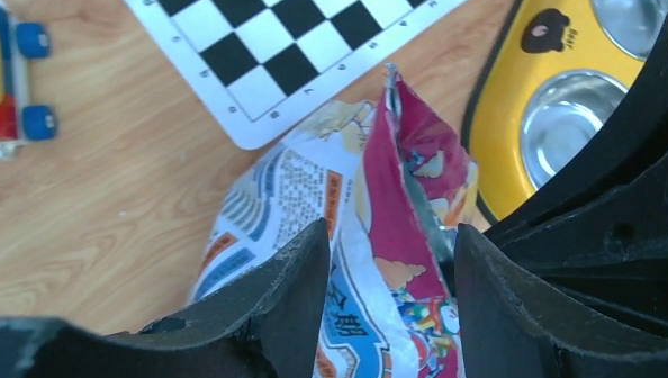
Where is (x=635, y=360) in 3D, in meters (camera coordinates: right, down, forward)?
(0.026, 0.015, 0.040)

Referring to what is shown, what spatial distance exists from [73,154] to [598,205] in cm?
40.1

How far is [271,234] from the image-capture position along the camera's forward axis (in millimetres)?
311

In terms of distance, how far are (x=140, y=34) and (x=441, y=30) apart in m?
0.266

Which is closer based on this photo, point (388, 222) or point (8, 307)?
point (388, 222)

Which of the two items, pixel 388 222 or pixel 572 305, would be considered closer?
pixel 572 305

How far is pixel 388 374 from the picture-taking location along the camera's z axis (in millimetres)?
203

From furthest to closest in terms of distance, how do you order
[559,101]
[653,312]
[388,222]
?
[559,101] > [388,222] > [653,312]

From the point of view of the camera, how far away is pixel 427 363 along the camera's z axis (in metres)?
0.195

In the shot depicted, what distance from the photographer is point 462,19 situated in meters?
0.456

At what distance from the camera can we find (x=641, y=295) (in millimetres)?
135

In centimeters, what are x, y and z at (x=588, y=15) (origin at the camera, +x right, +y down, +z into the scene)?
(23.9, -16.4, 42.5)

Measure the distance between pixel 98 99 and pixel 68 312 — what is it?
0.553ft

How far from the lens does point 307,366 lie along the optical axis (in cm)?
11.3

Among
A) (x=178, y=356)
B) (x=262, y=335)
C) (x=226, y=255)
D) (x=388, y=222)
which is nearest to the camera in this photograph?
(x=178, y=356)

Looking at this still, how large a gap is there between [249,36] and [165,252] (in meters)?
0.195

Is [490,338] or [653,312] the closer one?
[490,338]

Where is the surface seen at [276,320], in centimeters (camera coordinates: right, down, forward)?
(-0.9, 2.2, 8.3)

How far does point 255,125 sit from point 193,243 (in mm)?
110

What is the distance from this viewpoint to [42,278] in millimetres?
404

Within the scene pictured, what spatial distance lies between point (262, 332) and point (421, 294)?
0.377 ft

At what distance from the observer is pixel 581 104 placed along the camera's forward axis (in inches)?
17.45

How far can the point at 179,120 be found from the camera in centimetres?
42.2
